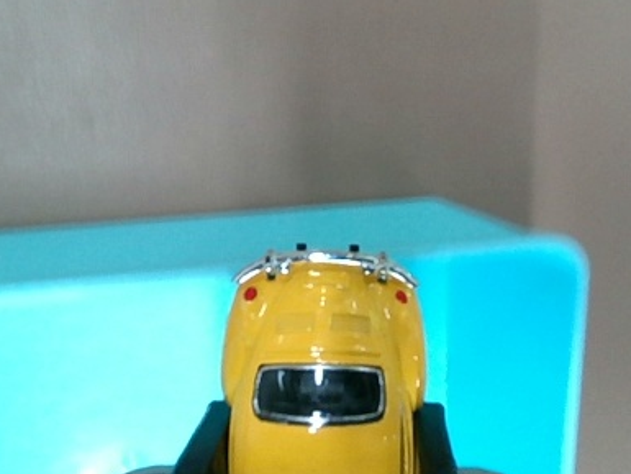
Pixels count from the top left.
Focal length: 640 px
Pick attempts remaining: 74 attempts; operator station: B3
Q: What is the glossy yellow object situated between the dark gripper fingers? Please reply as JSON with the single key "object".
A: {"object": "toy car"}
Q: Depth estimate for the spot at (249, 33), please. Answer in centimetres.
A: 24.6 centimetres, roughly.
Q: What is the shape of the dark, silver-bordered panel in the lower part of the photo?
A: It is a wide rectangle with rounded corners.
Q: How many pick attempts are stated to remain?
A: 74 attempts
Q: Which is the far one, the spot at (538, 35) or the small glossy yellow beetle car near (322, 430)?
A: The spot at (538, 35) sits farther back.
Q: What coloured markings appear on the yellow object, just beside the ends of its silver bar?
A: There is a small red spot near each end of the bar.
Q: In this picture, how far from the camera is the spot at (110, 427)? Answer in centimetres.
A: 27.5 centimetres or so.
